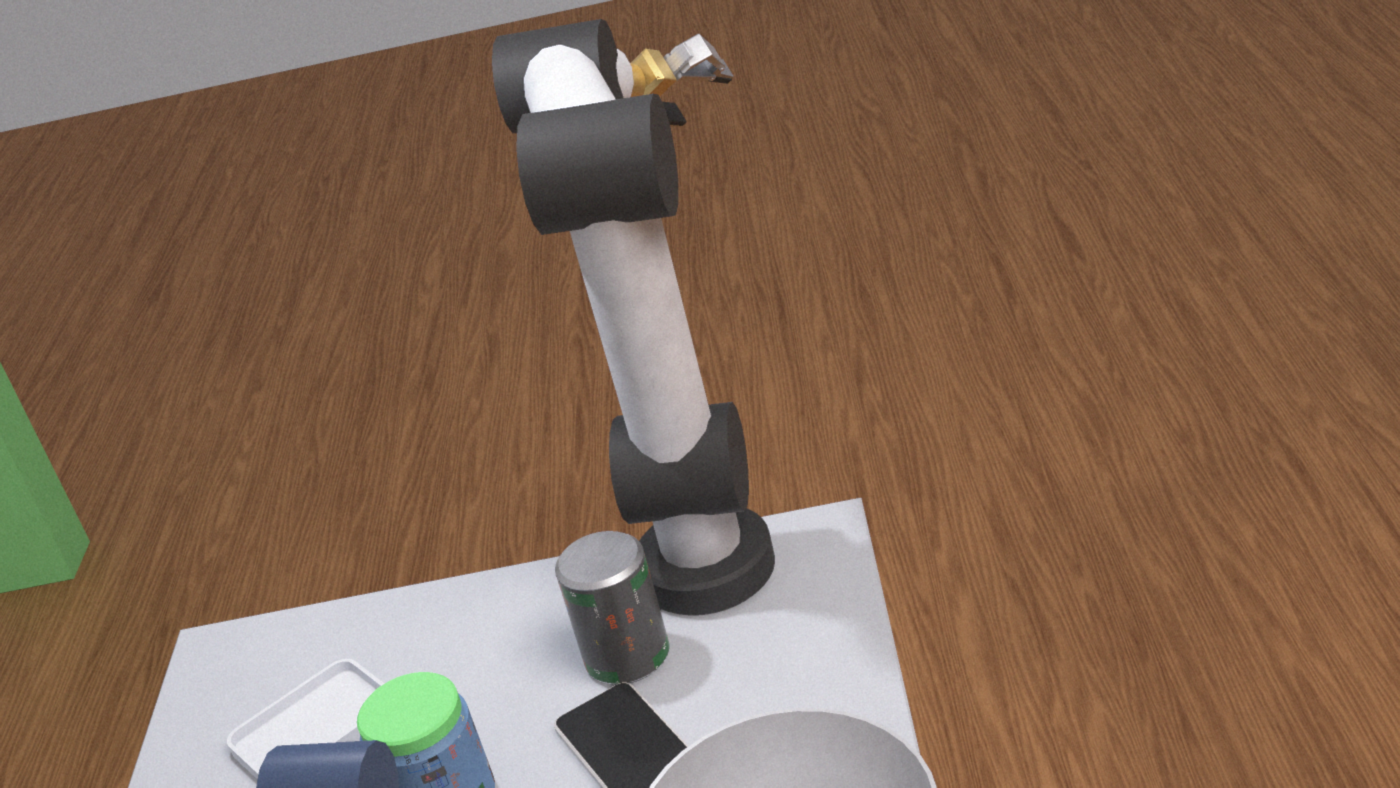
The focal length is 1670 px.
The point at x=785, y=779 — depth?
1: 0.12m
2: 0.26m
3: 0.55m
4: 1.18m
4
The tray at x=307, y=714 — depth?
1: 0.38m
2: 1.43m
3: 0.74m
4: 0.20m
2
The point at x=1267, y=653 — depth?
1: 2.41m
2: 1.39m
1
